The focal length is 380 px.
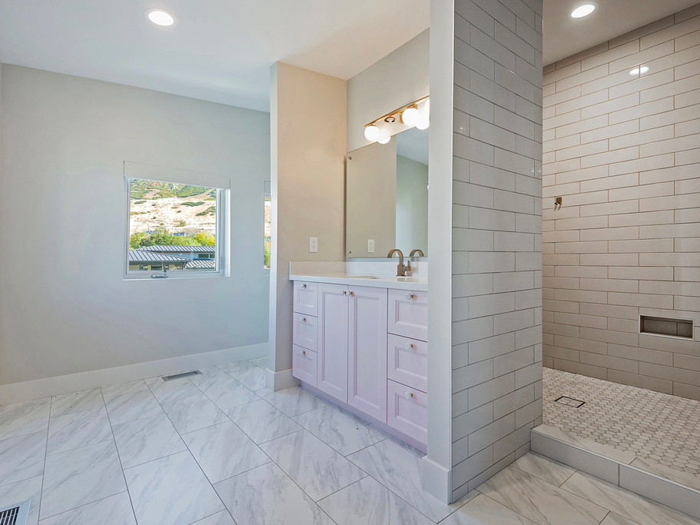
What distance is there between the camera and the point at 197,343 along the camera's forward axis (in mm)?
3602

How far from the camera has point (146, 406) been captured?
8.86 feet

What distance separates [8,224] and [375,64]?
294 centimetres

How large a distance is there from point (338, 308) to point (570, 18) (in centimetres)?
236

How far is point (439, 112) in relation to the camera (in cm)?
163

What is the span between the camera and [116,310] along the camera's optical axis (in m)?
3.23

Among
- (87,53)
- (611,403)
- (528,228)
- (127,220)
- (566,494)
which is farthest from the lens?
(127,220)

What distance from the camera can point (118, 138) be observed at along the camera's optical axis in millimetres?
3226

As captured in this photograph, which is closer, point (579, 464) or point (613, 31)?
point (579, 464)

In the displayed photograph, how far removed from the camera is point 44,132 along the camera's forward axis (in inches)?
116

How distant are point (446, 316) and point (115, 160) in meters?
3.04

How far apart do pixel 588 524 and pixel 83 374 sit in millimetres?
3444

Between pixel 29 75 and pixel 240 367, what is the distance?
281cm

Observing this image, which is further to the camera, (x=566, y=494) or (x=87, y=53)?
(x=87, y=53)

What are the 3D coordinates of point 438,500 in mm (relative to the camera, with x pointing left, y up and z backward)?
(-373, -996, -1593)

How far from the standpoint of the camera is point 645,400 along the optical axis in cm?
232

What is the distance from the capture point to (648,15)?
2341 millimetres

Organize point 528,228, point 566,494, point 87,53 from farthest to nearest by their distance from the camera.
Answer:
point 87,53 → point 528,228 → point 566,494

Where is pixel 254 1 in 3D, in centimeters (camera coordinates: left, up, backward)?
(54, 149, -221)

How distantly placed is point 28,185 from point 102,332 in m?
1.22

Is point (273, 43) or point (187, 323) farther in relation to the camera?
point (187, 323)

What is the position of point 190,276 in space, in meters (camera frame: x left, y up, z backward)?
(1.49, -0.13, -3.63)

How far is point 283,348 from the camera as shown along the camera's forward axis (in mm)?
3005
